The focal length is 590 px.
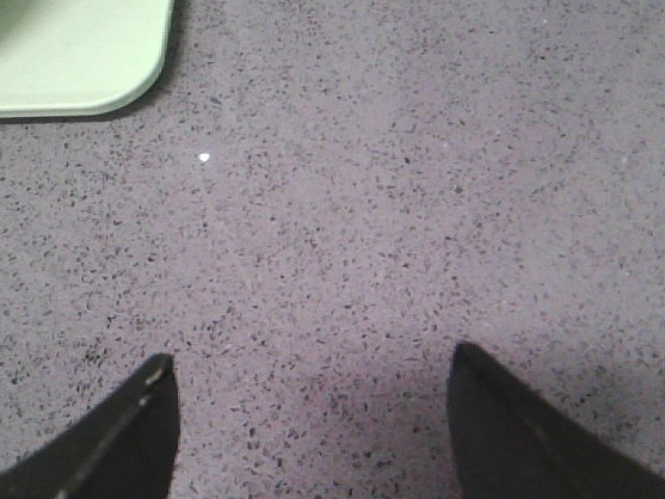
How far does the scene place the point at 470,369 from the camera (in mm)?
103

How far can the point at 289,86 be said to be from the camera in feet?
0.948

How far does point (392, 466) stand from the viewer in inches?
8.41

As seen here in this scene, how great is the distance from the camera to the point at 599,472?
0.073 metres

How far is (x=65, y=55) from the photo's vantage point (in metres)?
0.299

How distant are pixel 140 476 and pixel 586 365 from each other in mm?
185

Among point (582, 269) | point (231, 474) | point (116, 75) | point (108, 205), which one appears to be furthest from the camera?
point (116, 75)

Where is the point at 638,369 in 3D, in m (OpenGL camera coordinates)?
(0.113, -0.044, -0.225)

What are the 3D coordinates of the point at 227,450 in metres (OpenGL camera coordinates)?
(-0.039, -0.074, -0.218)

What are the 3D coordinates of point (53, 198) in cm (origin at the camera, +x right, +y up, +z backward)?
(-12.8, 2.3, -26.6)

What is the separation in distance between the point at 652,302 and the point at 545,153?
0.076 metres

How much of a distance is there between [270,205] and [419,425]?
111 millimetres

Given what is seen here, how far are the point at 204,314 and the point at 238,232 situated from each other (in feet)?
0.129

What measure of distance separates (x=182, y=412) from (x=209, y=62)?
0.174m

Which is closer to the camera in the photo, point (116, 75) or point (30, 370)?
point (30, 370)

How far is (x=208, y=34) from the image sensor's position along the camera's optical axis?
0.306 meters

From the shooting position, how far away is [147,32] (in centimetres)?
29.9

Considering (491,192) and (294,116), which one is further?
(294,116)

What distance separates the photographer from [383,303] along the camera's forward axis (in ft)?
0.785

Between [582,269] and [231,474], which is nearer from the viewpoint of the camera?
[231,474]

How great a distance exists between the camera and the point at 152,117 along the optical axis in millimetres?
284

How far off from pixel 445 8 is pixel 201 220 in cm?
16.9

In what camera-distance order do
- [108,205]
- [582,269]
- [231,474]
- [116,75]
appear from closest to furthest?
[231,474]
[582,269]
[108,205]
[116,75]
